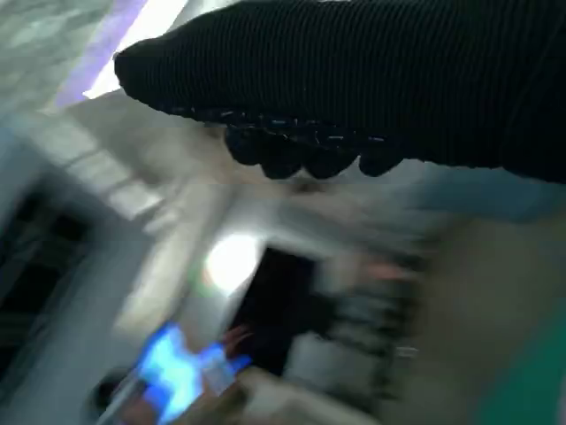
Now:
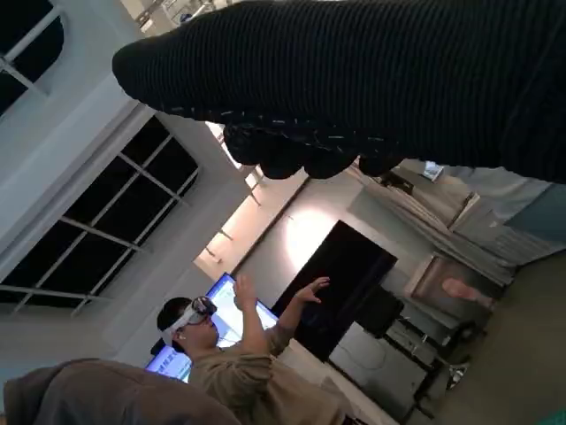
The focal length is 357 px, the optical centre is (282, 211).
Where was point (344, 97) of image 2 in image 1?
on the gripper
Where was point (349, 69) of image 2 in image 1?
on the gripper
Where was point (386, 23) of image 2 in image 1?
on the gripper
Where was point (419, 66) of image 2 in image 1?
on the gripper
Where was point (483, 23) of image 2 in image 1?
on the gripper
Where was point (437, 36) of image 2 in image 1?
on the gripper
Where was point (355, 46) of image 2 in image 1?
on the gripper
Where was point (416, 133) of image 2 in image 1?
on the gripper
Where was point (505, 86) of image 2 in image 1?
on the gripper
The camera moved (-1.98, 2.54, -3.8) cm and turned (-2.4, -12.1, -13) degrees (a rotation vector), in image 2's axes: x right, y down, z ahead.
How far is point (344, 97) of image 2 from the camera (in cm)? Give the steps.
Match in image 1: it moves with the camera, so can't triangulate
Depth by eye: about 6.5 cm
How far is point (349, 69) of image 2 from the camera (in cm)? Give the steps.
Match in image 1: it moves with the camera, so can't triangulate
Depth by eye: about 6.3 cm
